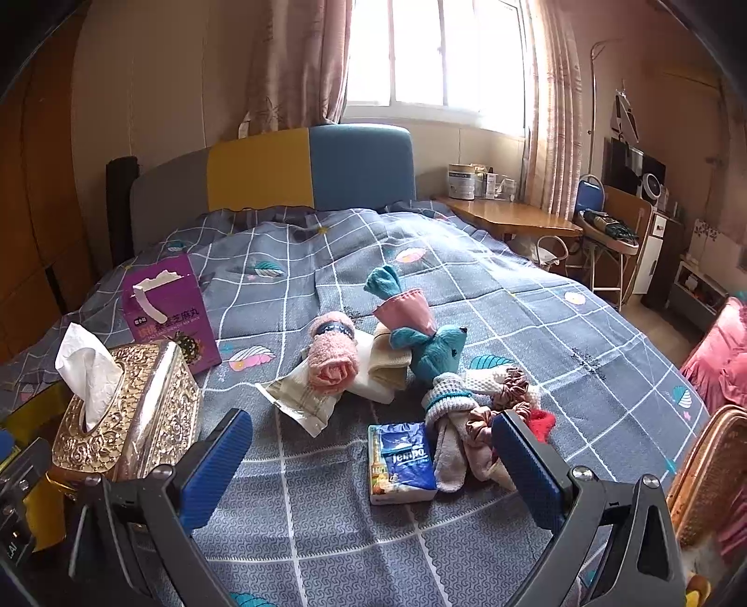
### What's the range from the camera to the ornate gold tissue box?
154 mm

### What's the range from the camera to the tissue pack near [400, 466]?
213 mm

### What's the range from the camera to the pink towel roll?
265 mm

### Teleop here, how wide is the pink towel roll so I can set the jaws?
47 mm

